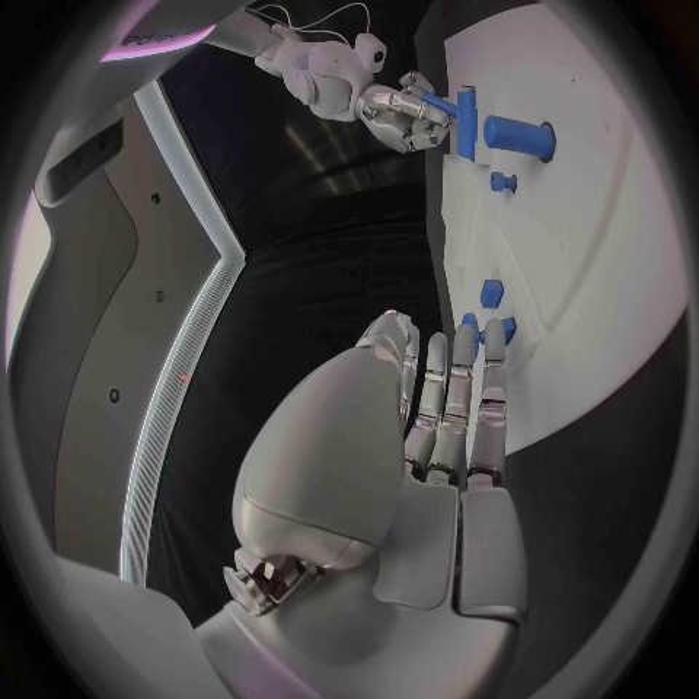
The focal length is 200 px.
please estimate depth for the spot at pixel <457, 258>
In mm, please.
303 mm
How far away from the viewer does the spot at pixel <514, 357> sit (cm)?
13.6 cm
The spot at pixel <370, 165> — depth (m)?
1.012 m
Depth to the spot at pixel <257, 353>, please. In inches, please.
43.2 in
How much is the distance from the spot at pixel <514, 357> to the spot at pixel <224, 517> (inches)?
44.6 in
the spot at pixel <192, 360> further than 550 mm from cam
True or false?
true
